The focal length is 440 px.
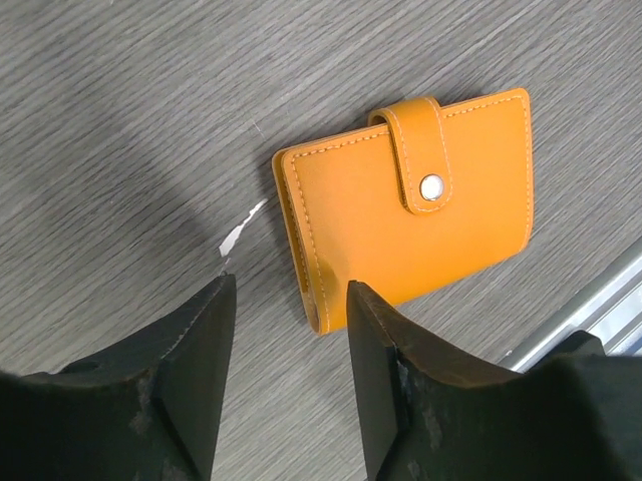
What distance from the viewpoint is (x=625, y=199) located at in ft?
0.812

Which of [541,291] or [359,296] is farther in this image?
[541,291]

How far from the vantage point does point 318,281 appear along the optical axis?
0.160 metres

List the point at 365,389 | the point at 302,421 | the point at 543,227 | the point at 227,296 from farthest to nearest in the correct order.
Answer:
the point at 543,227, the point at 302,421, the point at 227,296, the point at 365,389

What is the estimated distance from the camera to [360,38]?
0.161 m

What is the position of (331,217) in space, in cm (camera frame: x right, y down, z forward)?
(0.3, -0.8, 15.5)

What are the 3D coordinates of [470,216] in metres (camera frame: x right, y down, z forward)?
(0.061, -0.010, 0.179)

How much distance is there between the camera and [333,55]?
159 millimetres

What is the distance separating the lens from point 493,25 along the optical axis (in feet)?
0.600

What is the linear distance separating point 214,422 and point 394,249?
9.1 centimetres

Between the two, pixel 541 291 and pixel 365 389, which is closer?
pixel 365 389

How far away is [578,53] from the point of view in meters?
0.205

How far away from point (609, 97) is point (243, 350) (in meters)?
0.214

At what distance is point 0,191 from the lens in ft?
0.419

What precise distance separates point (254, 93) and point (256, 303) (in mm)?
80

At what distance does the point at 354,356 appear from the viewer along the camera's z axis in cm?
13.4

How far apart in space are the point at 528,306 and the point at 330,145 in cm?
15.7
